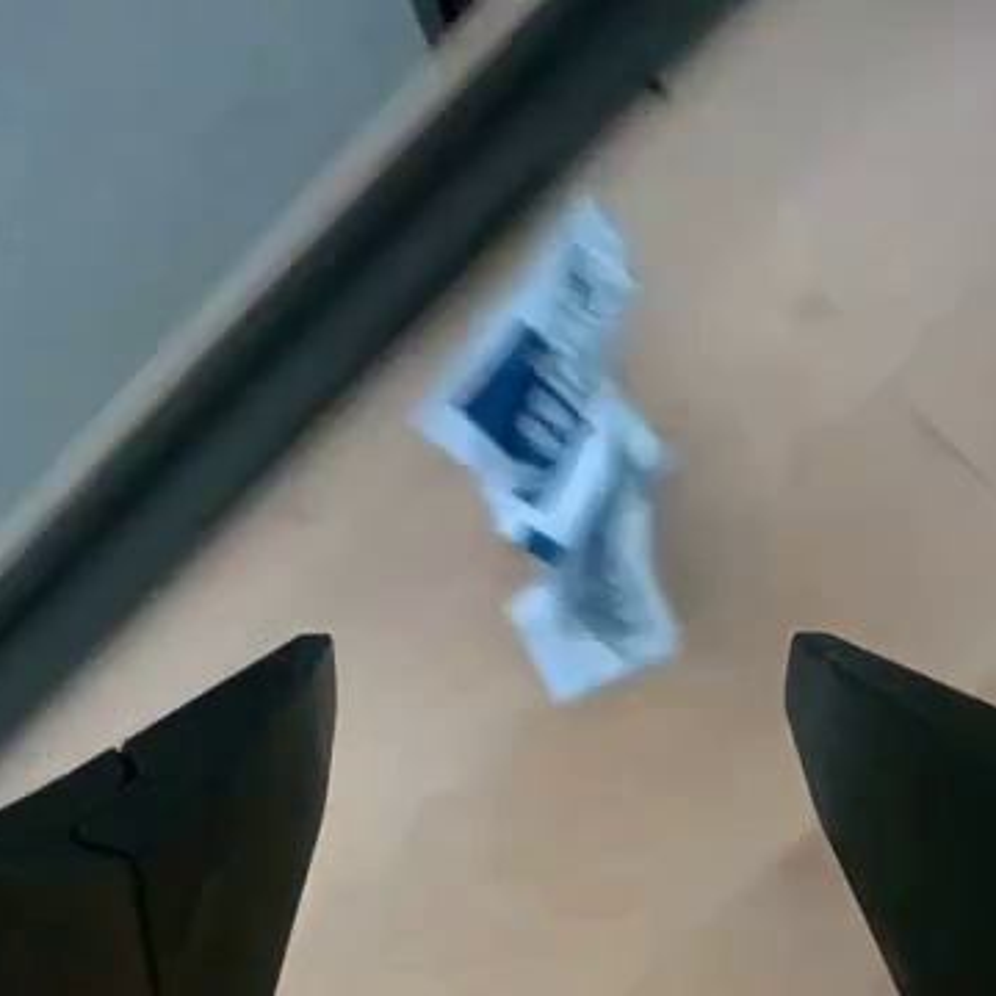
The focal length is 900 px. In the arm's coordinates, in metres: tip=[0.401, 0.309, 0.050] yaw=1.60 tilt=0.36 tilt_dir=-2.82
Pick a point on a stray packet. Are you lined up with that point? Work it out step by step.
Stray packet: pixel (565, 457)
Going straight down, the gripper lands at: (562, 621)
Gap right in the image ≈ 0.001 m
Gap up in the image ≈ 0.027 m
Image right, in the arm's axes = (cos(yaw), sin(yaw)) = (cos(1.60), sin(1.60)) = (-0.029, 1.000)
Image up, in the arm's axes = (-sin(yaw), cos(yaw)) = (-1.000, -0.029)
Move = gap right * image right + gap up * image up = 0.001 * (-0.029, 1.000) + 0.027 * (-1.000, -0.029) = (-0.027, 0.000) m
Target = tip + move = (0.401, 0.309) + (-0.027, 0.000) = (0.374, 0.309) m
Length of the move = sqrt((-0.027)^2 + 0.000^2) = 0.027 m
Lined up (within 0.02 m)? 0.027 >= 0.02, so no
